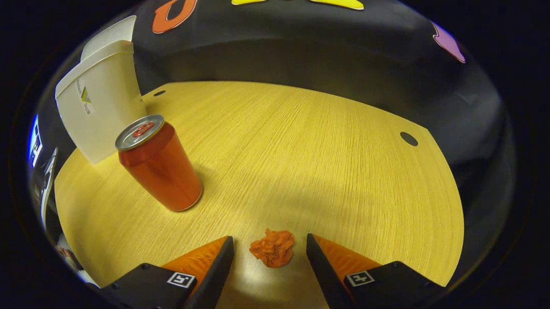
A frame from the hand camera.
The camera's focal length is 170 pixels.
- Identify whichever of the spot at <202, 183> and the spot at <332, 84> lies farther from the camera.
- Of the two, the spot at <202, 183> and the spot at <332, 84>, the farther is the spot at <332, 84>.
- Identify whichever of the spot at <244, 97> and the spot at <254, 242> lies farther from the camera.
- Of the two, the spot at <244, 97> and the spot at <254, 242>, the farther is the spot at <244, 97>.
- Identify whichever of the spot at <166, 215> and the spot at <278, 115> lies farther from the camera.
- Of the two, the spot at <166, 215> and the spot at <278, 115>, the farther is the spot at <278, 115>.
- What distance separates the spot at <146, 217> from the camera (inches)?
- From where the picture was taken, the spot at <146, 217> is about 5.7 inches away.
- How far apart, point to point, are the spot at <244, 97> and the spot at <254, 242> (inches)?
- distance from the spot at <244, 97> to the spot at <254, 242> is roughly 14.9 inches
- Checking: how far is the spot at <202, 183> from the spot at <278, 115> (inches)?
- The direct distance between the spot at <202, 183> and the spot at <278, 115> works out to 8.3 inches.
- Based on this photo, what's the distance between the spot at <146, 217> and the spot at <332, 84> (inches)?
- As the crow flies, the spot at <146, 217> to the spot at <332, 84> is 21.4 inches.
